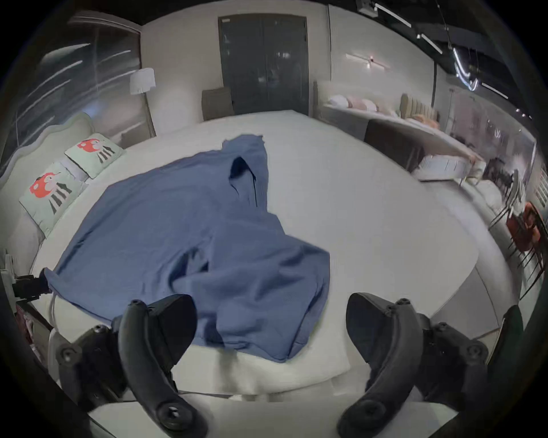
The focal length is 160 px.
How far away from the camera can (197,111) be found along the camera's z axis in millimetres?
2092

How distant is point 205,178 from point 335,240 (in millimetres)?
274

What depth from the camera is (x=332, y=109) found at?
198.9 cm

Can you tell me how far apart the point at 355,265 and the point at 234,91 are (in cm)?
300.6

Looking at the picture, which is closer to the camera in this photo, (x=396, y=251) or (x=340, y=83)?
(x=396, y=251)

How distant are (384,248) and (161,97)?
10.725 feet

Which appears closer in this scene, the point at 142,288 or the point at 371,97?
the point at 142,288

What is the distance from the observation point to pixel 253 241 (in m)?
0.215

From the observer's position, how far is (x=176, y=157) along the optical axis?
1.541ft

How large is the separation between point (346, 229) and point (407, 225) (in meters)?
0.116

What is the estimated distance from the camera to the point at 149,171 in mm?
408

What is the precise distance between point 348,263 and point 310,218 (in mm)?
84

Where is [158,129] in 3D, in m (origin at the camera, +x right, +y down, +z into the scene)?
(-1.987, -1.557, 2.049)

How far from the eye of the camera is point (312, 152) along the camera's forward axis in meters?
0.412

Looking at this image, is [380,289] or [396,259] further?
[396,259]

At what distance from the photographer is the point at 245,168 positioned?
0.325m

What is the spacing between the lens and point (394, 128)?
1051 mm

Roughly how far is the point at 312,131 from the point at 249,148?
358mm

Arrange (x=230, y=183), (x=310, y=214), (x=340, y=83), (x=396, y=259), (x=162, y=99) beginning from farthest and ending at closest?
(x=340, y=83)
(x=162, y=99)
(x=230, y=183)
(x=310, y=214)
(x=396, y=259)

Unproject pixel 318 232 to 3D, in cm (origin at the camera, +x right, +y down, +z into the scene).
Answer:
(5.7, 1.6, 20.4)

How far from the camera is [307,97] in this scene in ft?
7.712

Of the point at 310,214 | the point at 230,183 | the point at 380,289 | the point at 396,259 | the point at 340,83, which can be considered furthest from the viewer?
the point at 340,83

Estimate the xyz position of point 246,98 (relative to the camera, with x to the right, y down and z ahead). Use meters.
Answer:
(-0.473, -2.055, 2.225)
